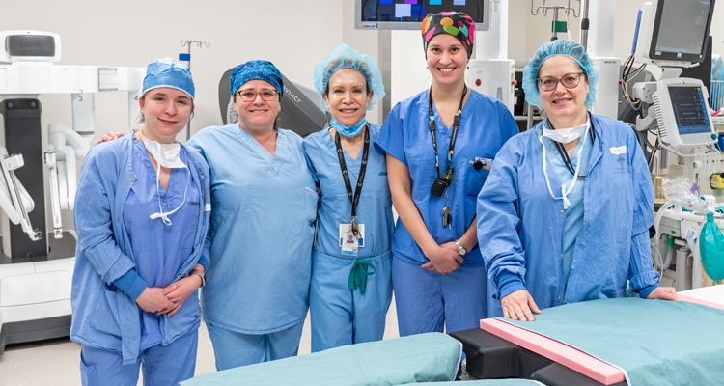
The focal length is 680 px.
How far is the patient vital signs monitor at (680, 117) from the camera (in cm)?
302.9
